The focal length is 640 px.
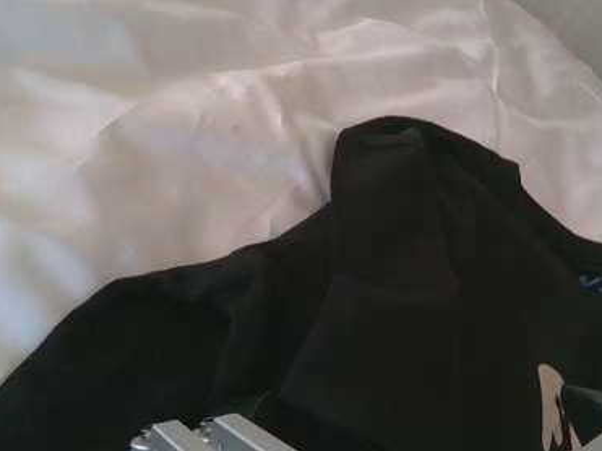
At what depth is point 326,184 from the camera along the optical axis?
12.55 inches

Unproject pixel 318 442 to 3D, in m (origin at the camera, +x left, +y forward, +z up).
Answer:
(-0.005, 0.185, -0.063)

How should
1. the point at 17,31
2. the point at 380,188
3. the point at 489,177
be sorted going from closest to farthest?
1. the point at 17,31
2. the point at 380,188
3. the point at 489,177

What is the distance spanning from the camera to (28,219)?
7.97 inches

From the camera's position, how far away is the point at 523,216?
1.391 feet

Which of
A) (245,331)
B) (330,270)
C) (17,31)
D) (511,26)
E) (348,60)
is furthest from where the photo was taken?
(511,26)

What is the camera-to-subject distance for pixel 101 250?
0.21 m

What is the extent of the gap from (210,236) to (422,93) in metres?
0.31

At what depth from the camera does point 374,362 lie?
0.680 feet

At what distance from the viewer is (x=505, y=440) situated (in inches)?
9.50

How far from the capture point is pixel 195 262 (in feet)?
0.75

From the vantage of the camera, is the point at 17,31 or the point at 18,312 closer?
the point at 18,312

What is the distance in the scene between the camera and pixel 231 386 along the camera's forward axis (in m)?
0.19

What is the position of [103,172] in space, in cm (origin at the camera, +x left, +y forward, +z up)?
(6.8, 23.5, 1.8)

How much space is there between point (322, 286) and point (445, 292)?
66 mm

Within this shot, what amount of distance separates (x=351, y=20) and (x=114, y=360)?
1.488 ft

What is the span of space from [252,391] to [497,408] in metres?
0.12

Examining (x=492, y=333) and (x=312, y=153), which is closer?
(x=492, y=333)

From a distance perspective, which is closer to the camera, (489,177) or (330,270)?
(330,270)

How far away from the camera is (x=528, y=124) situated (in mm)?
623

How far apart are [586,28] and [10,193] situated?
3.48 metres

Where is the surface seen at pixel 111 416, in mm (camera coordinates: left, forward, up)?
(48, 169, -49)

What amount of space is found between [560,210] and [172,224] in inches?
14.61
